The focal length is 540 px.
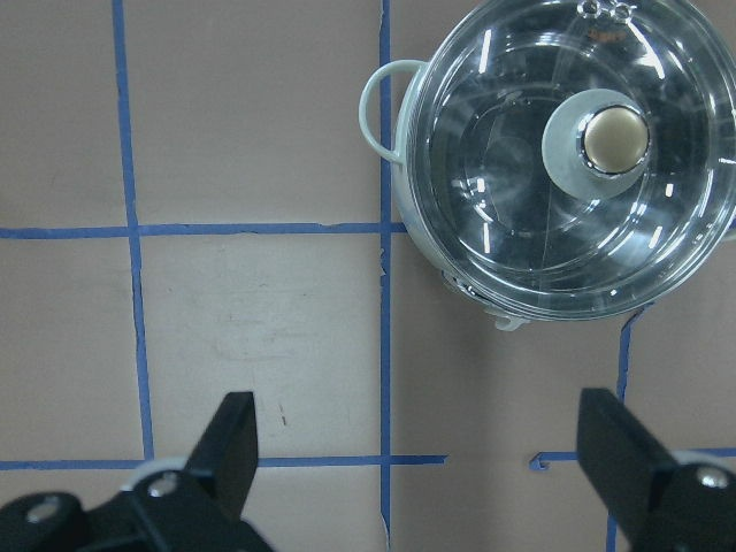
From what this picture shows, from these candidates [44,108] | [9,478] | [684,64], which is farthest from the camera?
[9,478]

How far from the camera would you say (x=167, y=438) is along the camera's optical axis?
0.535m

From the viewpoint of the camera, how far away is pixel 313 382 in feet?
1.742

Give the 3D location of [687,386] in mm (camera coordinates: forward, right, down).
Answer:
(541, 312, 114)

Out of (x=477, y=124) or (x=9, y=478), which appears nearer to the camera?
(x=477, y=124)

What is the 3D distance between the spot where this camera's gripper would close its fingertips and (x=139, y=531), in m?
0.087

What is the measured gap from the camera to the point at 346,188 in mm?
505

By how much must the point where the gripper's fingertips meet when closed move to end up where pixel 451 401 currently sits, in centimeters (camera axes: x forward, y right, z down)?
(37.8, 6.2, 8.9)

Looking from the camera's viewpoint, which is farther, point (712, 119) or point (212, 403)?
point (212, 403)

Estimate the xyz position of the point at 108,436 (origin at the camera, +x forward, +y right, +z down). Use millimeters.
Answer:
(533, -267, 161)

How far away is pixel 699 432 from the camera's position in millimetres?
549

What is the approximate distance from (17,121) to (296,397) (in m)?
0.363

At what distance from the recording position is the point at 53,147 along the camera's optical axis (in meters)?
0.494

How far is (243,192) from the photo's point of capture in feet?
1.652

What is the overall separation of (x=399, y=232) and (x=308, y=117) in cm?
13.5

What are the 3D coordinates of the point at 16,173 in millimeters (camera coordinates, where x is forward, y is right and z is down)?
(496, -334, -94)

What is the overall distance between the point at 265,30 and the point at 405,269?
0.829 feet

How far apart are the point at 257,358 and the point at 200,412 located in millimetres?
79

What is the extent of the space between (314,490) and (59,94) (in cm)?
44.8

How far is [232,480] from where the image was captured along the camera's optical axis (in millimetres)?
121

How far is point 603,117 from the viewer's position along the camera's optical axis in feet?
1.017

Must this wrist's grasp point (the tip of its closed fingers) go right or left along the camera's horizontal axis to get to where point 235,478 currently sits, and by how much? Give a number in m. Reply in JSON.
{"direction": "left", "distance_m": 0.044}

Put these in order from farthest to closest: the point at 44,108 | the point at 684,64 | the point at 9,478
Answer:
1. the point at 9,478
2. the point at 44,108
3. the point at 684,64

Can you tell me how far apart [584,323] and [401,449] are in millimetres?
220

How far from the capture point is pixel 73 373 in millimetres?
524

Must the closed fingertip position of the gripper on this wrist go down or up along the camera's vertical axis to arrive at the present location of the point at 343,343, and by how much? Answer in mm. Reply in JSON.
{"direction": "down", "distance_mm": 29}

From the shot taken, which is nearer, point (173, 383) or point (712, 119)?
point (712, 119)
